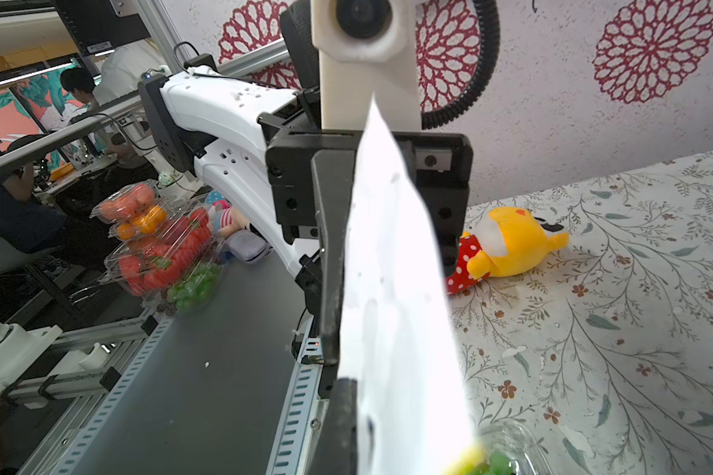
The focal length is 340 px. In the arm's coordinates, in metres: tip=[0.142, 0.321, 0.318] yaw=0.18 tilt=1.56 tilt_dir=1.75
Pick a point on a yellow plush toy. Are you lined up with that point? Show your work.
Yellow plush toy: at (510, 242)
Where the gripper would land if it went straight down: below the picture
Error right in the picture ≈ 0.139 m
Error up in the picture ≈ 0.325 m
Picture right, in the arm's axes = (cos(yaw), sin(yaw)) = (cos(0.18), sin(0.18)) = (0.984, 0.179)
Picture up, in the arm's axes = (-sin(yaw), cos(yaw)) = (-0.179, 0.984)
Move = error right * picture right + error up * picture up = 0.139 * (0.984, 0.179) + 0.325 * (-0.179, 0.984) = (0.079, 0.345) m
New position = tip + move = (0.142, 0.321) + (0.079, 0.345) = (0.221, 0.666) m
Distance to move = sqrt(0.079^2 + 0.345^2) = 0.354 m
Lined up (within 0.02 m)? 0.354 >= 0.02, so no
